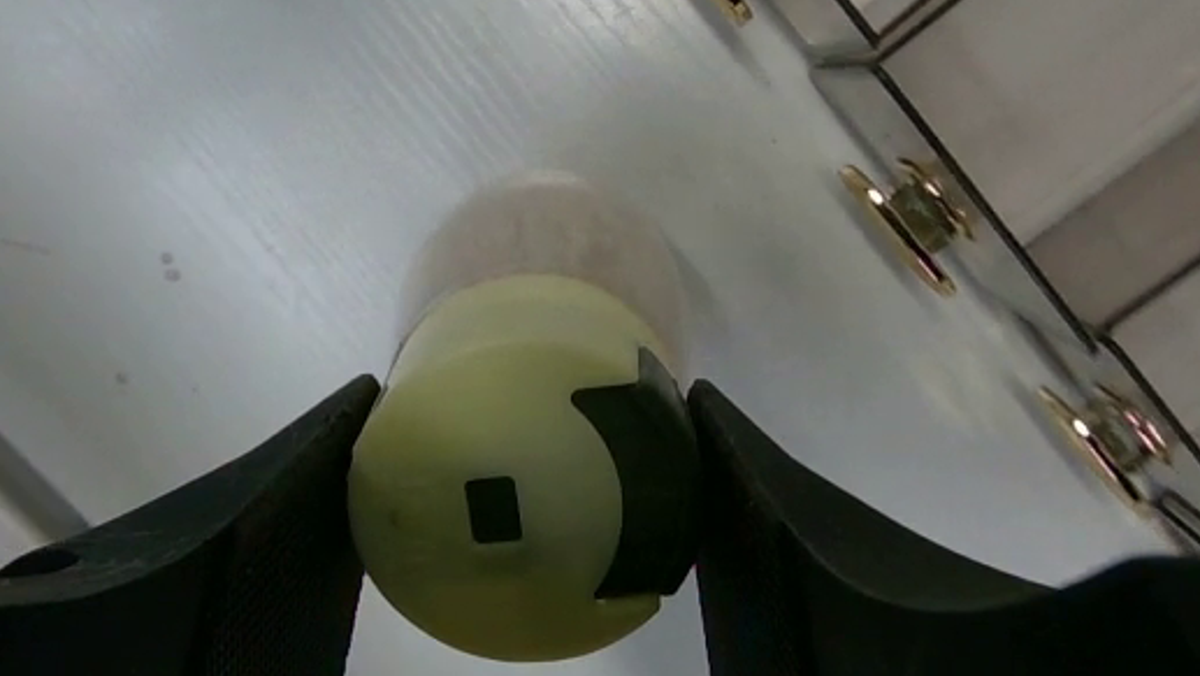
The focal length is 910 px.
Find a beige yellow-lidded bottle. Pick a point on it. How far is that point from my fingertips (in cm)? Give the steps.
Where the fingertips would meet: at (532, 396), depth ≈ 14.9 cm
Beige yellow-lidded bottle: at (525, 461), depth ≈ 11.8 cm
Ahead = object depth - fingertip depth = 11.8 - 14.9 = -3.1 cm
Right of the fingertips ≈ 0.0 cm
Down from the fingertips ≈ 0.4 cm
Distance = √(ahead² + right² + down²) = √((-3.1)² + 0.0² + 0.4²) = 3.1 cm
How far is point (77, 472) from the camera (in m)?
0.291
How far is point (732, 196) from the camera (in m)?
0.258
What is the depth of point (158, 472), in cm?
28.9
